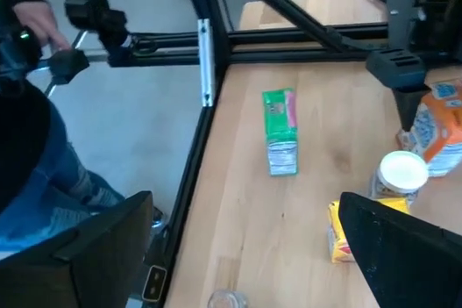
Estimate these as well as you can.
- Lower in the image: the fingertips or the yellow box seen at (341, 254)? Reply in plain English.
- The yellow box seen at (341, 254) is lower in the image.
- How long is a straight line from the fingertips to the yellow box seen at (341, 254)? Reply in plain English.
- The yellow box seen at (341, 254) sits 26.4 cm from the gripper's fingertips.
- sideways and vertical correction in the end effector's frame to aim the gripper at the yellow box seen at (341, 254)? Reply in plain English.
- To line the gripper up with the yellow box seen at (341, 254) in its own frame, it should move 12.5 cm right and 16.2 cm down.
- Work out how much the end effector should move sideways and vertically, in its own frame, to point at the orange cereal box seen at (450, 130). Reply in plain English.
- The in-plane displacement from the gripper axis to the orange cereal box seen at (450, 130) amounts to 22.5 cm right and 2.2 cm down.
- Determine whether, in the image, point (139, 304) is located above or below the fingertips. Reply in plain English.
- Point (139, 304) appears below the fingertips in the image.
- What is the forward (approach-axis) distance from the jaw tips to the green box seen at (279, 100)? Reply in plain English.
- The fingertips would draw level with the green box seen at (279, 100) after a forward move of 26.5 cm.
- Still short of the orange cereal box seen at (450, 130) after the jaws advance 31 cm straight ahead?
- no
